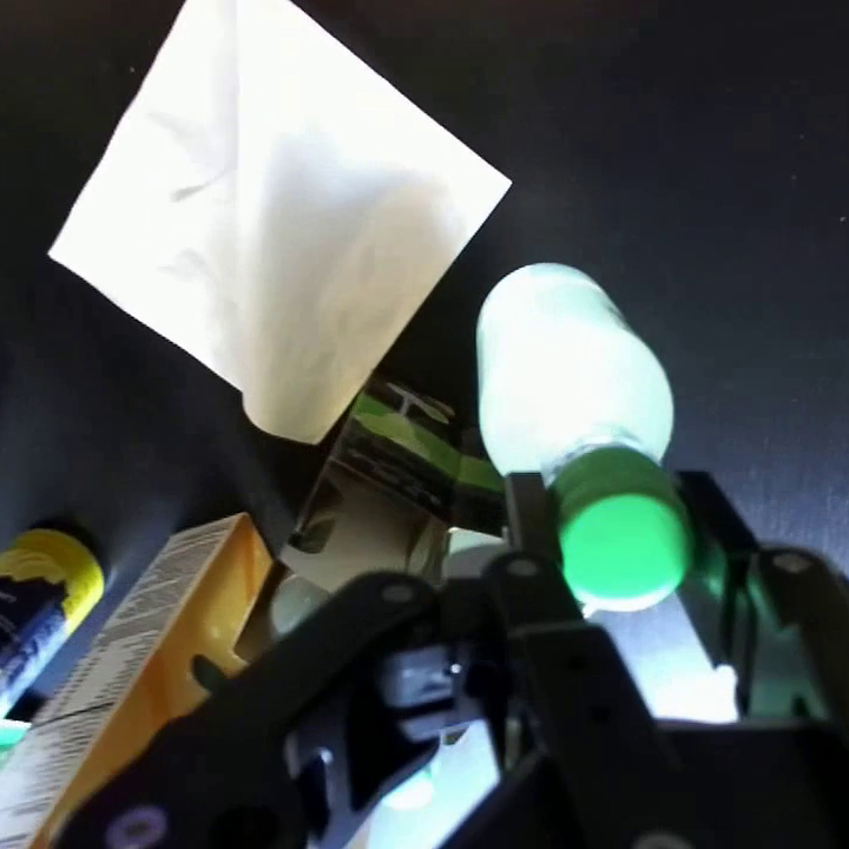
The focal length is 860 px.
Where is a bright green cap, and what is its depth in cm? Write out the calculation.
Location: (625, 532)
Endpoints: (611, 447), (635, 610)
Apparent span = √((635 - 611)² + (610 - 447)²) = 165 px
Actual span ≈ 3.3 cm
Depth = focal length · actual span / apparent span = 860 · 3.3 / 165 = 17.2 cm
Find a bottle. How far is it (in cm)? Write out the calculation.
Location: (578, 410)
Endpoints: (488, 450), (673, 425)
Apparent span = √((673 - 488)² + (450 - 425)²) = 187 px
Actual span ≈ 4.6 cm
Depth = focal length · actual span / apparent span = 860 · 4.6 / 187 = 21.2 cm
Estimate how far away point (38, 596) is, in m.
0.445
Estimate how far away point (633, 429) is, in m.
0.197
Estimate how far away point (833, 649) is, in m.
0.099
